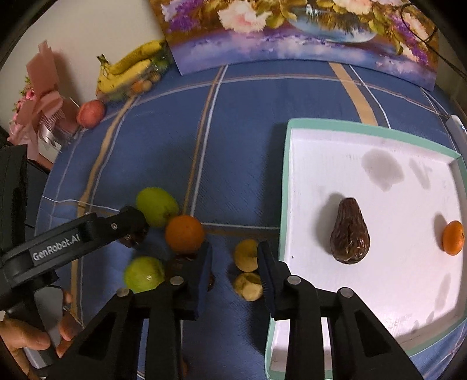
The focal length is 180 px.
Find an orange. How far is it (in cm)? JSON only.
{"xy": [184, 230], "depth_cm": 14.5}
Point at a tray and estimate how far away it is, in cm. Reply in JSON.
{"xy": [376, 157], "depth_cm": 14.4}
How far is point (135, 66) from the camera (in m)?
0.259
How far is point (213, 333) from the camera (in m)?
0.133
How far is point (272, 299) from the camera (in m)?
0.073
